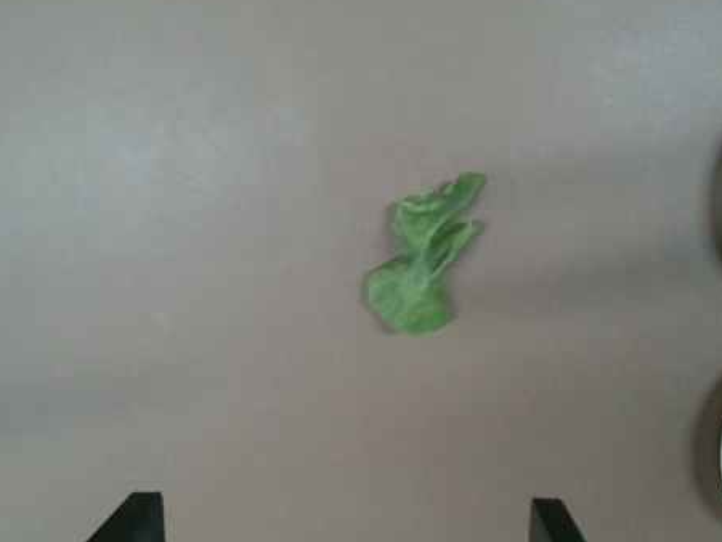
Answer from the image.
The distance between the lens and the lettuce near [417, 289] is 0.458 m.
The image puts pixel [93, 141] at a depth of 0.474 m.
In this image, the depth of pixel [377, 109] is roughly 0.466 m.
Pixel [77, 178] appears at a camera distance of 0.479 m.
Straight-line distance, the lettuce near [417, 289] to pixel [77, 178]: 0.269 m.
Along the camera's viewing axis, pixel [546, 231] is 0.479 m out.
Pixel [690, 117] lies at roughly 0.461 m from the camera.
The distance between the lens and pixel [493, 510] is 0.520 m.
